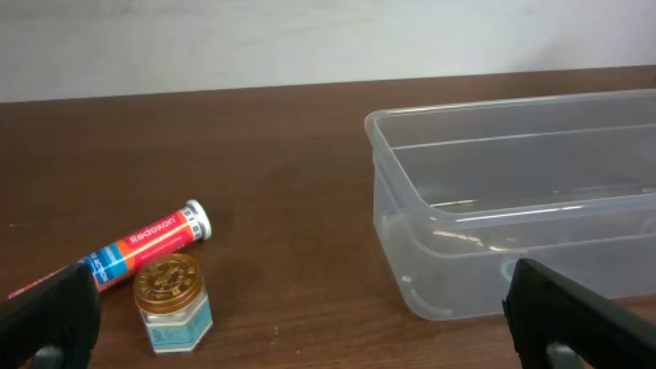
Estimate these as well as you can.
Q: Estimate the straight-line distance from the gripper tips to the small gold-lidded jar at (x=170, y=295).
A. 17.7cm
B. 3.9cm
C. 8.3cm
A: A. 17.7cm
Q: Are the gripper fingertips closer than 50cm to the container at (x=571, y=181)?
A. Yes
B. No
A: A. Yes
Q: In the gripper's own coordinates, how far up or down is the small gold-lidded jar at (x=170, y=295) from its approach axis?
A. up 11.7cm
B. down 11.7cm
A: B. down 11.7cm
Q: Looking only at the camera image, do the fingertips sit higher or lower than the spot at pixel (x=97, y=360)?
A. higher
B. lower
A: A. higher
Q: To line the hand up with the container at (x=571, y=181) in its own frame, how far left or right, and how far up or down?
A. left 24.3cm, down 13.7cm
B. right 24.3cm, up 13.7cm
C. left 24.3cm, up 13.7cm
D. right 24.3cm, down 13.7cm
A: D. right 24.3cm, down 13.7cm
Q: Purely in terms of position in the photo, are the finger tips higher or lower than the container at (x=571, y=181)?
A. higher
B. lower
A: B. lower
